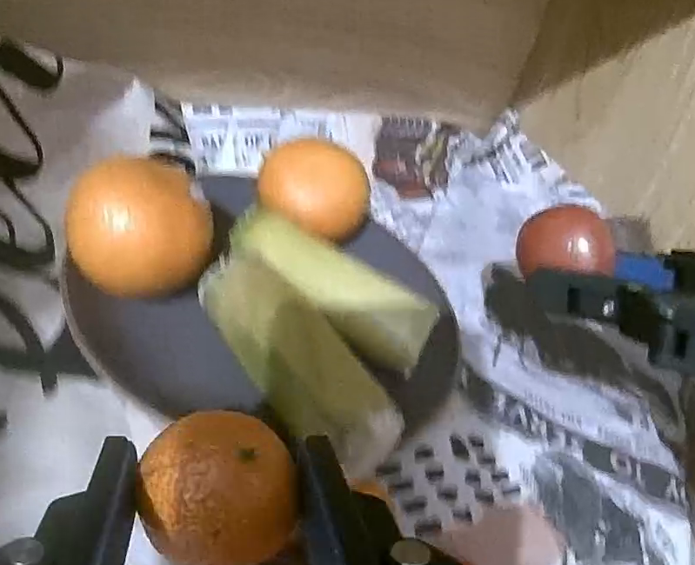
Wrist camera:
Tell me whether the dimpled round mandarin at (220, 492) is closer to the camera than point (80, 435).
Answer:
yep
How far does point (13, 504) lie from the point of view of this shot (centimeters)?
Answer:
approx. 14.6cm
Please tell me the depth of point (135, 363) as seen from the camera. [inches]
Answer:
approx. 7.7in
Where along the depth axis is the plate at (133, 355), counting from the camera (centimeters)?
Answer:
approx. 19.9cm
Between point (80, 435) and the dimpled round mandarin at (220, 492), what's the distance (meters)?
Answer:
approx. 0.112m
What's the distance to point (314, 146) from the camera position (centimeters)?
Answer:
approx. 28.7cm
